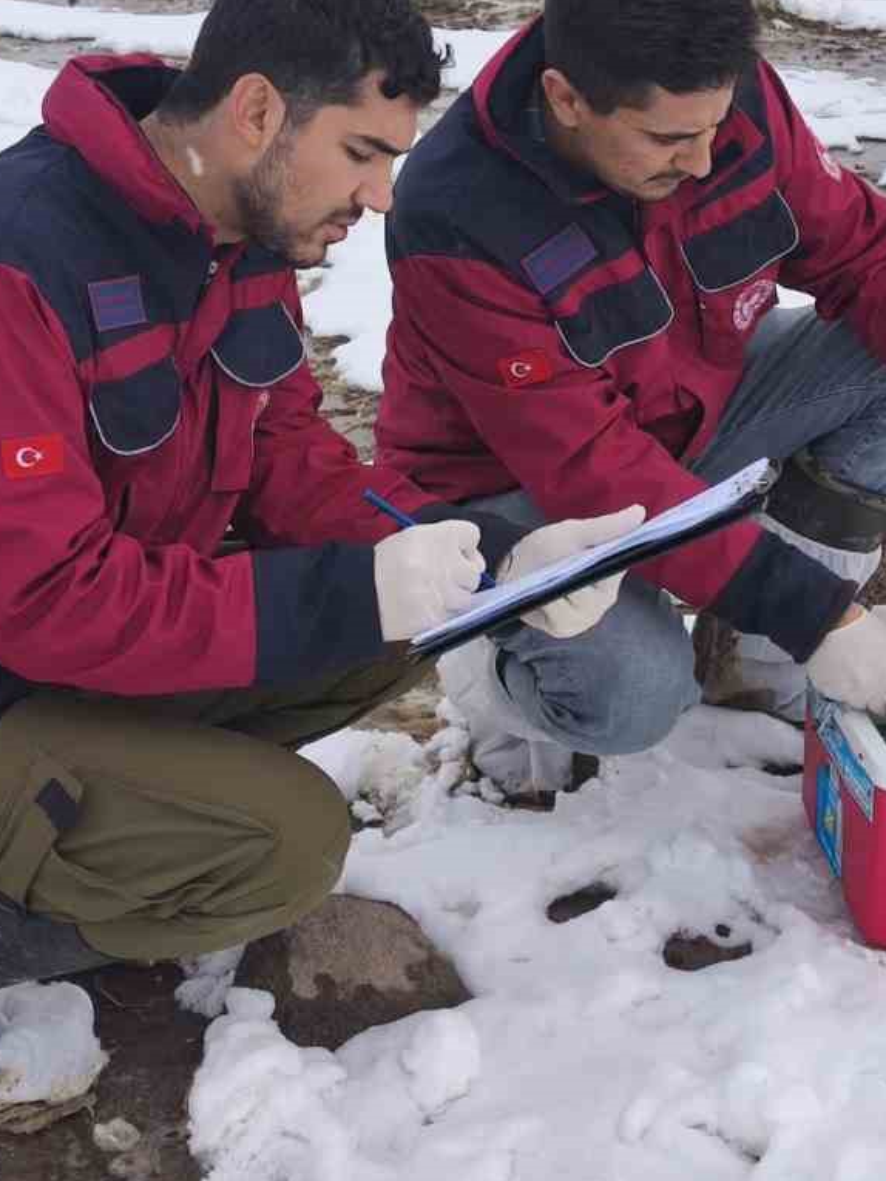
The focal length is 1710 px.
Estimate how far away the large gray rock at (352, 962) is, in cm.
216.4
